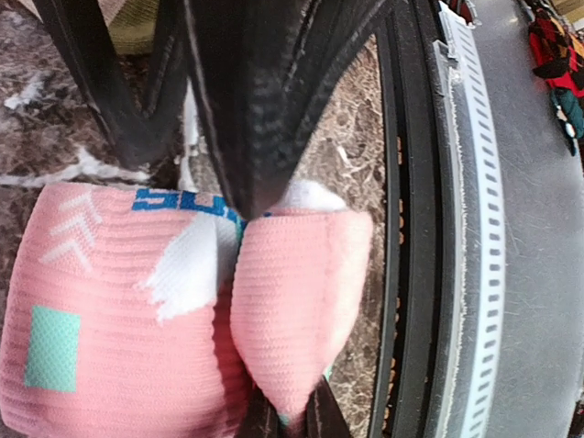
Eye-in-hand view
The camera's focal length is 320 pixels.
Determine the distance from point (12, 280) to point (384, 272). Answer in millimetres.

151

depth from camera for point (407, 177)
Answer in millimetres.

169

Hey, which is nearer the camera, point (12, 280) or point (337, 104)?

point (12, 280)

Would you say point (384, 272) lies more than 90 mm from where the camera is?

Yes

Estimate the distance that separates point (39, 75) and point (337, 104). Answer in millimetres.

138

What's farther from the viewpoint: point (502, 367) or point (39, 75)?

point (502, 367)

